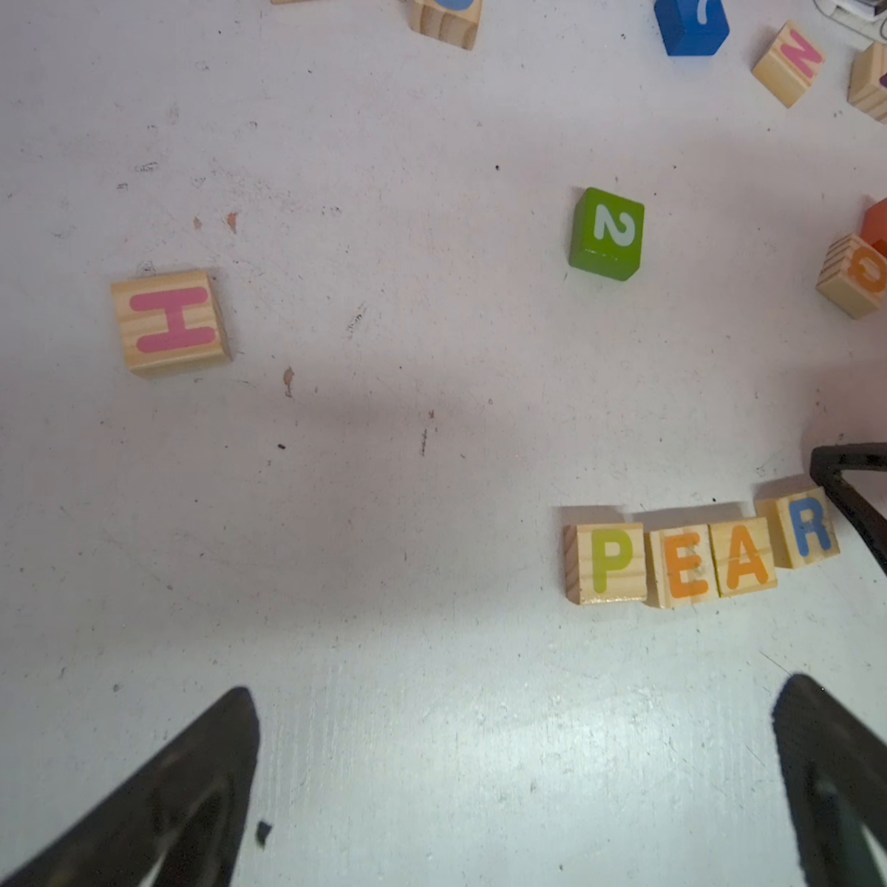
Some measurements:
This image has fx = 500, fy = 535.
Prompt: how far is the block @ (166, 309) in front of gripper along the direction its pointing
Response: About 0.109 m

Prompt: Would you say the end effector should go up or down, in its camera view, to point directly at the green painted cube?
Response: Up

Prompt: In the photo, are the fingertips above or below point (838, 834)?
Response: Above

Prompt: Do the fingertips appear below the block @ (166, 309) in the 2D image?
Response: Yes

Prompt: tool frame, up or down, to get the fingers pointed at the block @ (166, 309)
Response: Up

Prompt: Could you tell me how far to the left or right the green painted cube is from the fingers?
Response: Right 0.049 m

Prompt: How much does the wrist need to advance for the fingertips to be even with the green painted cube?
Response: About 0.169 m

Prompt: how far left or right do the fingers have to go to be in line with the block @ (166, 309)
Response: Left 0.114 m

